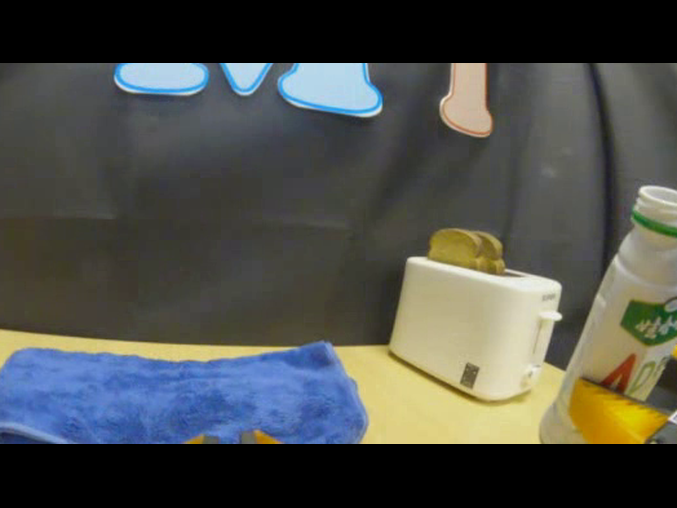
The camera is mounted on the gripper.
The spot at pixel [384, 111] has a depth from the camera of 64.7 centimeters.
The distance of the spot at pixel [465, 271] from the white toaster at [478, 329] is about 9.0 centimeters.
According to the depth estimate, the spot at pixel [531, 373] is 50.2 centimeters from the camera.
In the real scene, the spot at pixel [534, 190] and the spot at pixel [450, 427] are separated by 58.3 centimeters, point to point.
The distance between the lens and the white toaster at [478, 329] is 51.4 centimeters.
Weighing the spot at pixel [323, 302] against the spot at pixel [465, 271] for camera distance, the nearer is the spot at pixel [465, 271].
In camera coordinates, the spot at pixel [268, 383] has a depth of 41.5 centimeters.
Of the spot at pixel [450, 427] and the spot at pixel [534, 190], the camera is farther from the spot at pixel [534, 190].
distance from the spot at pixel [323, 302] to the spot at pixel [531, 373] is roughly 34.7 centimeters
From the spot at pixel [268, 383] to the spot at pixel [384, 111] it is 49.9 centimeters.
